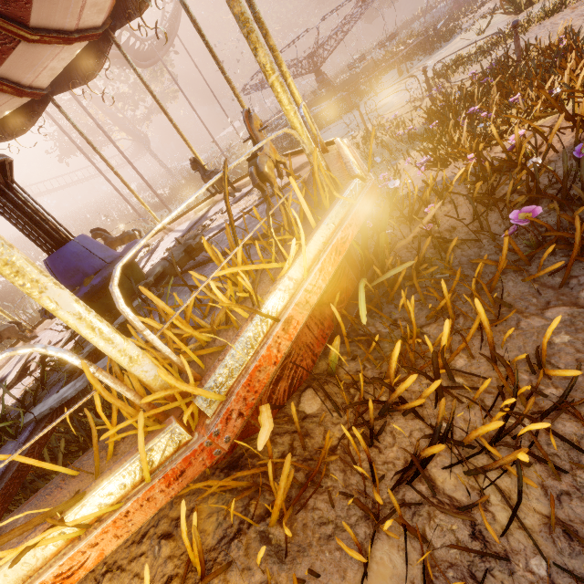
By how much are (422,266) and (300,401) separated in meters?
1.54

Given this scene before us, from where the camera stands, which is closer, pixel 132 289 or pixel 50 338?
pixel 132 289

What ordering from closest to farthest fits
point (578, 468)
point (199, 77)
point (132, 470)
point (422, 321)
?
point (132, 470) → point (578, 468) → point (422, 321) → point (199, 77)

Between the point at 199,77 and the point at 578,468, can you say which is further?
the point at 199,77

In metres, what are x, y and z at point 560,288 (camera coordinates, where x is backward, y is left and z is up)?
(-1.95, -1.80, 0.02)

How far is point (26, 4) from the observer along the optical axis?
12.7ft

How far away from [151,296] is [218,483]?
40.3 inches

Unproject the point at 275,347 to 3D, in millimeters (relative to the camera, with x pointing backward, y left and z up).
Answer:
(-1454, 84, -275)

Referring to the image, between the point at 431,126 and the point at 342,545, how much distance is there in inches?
275

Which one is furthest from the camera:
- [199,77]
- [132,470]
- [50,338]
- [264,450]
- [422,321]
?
[199,77]

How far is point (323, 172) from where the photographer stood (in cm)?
224

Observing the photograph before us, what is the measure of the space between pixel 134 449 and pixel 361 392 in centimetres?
121

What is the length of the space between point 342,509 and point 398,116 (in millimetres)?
9747

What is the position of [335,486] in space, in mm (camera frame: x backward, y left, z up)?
(-1496, -222, -998)

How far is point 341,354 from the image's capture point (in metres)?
2.44

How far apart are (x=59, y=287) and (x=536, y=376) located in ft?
7.83

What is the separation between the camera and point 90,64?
19.3 feet

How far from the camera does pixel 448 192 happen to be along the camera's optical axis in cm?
299

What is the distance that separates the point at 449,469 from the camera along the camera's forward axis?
1433 millimetres

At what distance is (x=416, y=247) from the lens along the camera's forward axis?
3.21 meters

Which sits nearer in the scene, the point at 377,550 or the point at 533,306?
the point at 377,550

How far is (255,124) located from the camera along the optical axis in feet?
10.5

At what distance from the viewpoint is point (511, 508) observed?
3.68 feet
